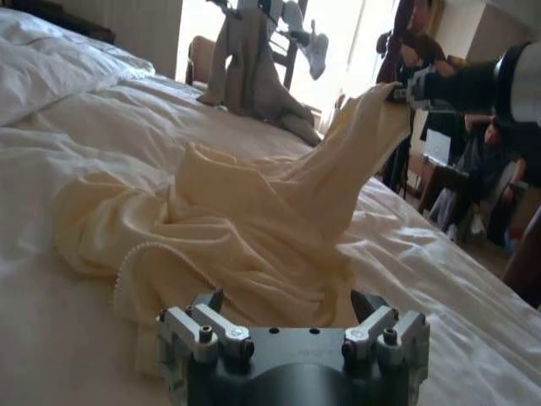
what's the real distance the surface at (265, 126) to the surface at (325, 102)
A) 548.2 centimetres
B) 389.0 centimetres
B
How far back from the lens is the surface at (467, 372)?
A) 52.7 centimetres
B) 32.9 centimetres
B
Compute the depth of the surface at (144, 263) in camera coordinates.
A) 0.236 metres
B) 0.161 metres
A
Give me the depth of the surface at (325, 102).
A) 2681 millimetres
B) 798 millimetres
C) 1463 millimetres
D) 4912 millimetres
D
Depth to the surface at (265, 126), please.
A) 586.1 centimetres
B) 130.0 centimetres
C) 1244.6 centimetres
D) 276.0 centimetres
B
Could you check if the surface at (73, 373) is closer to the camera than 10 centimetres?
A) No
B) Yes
A
